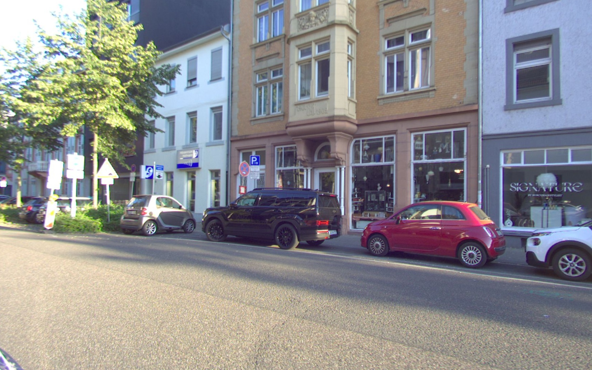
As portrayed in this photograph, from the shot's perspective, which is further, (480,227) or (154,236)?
(154,236)

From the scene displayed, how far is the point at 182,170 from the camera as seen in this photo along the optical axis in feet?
70.0

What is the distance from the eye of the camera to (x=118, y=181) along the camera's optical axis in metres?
15.5

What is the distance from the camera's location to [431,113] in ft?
41.8

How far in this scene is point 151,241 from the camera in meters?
11.6

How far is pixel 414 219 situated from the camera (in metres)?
9.07

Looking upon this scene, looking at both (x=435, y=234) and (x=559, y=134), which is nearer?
(x=435, y=234)

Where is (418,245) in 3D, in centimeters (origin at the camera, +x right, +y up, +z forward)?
(302, -144, 886)

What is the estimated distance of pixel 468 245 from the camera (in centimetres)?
815

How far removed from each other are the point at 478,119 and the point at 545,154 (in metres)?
2.19

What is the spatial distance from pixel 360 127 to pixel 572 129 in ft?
22.2

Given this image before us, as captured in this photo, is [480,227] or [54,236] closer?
[480,227]

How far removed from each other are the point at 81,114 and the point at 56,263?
11051 mm

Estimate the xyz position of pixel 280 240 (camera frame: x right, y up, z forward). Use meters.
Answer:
(-0.46, -1.56, 10.28)

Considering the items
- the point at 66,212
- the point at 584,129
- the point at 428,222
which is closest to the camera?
the point at 428,222

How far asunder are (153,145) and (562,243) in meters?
22.7

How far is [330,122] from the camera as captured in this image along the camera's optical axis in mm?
13759

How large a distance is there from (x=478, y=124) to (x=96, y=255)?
11.9 metres

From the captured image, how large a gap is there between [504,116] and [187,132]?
1646 cm

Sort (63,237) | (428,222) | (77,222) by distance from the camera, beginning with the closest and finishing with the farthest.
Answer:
(428,222)
(63,237)
(77,222)

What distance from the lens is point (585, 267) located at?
6.79 metres

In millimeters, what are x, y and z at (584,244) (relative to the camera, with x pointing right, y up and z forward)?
(5420, -1092, 6794)

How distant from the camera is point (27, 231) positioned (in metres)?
15.4
